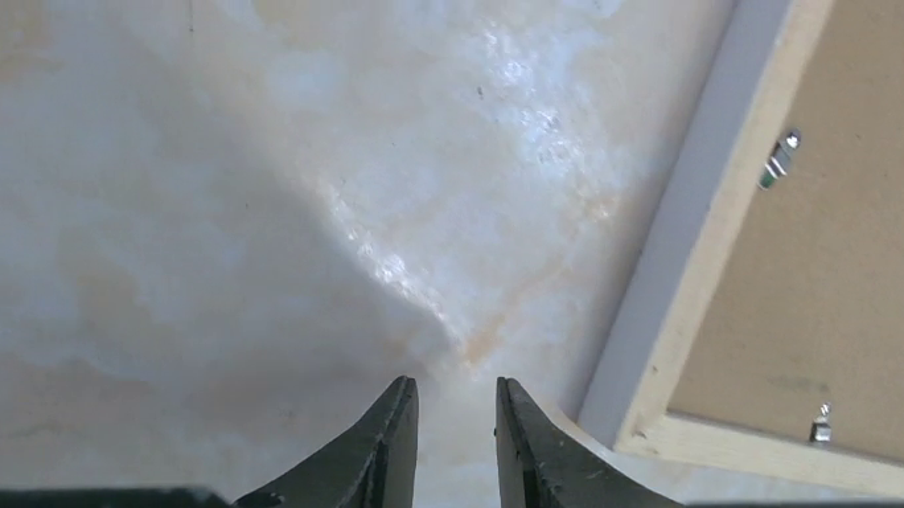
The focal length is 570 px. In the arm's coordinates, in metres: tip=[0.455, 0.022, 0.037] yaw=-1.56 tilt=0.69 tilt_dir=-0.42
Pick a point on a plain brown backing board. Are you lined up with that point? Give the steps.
Plain brown backing board: at (857, 318)
Where the gripper would land if lowered straight down: (435, 368)
Error right in the picture ~ 0.175 m
Error up in the picture ~ 0.001 m
Picture right, in the arm's axes = (cos(yaw), sin(yaw)) = (cos(-1.56), sin(-1.56)) = (0.011, -1.000)
Picture up, in the arm's axes = (-sin(yaw), cos(yaw)) = (1.000, 0.011)
Move = error right * picture right + error up * picture up = 0.175 * (0.011, -1.000) + 0.001 * (1.000, 0.011) = (0.003, -0.175) m
Target = tip + move = (0.455, 0.022) + (0.003, -0.175) = (0.458, -0.153) m
Distance to move = sqrt(0.003**2 + (-0.175)**2) = 0.175 m
Lined up (within 0.02 m)? 0.175 >= 0.02, so no
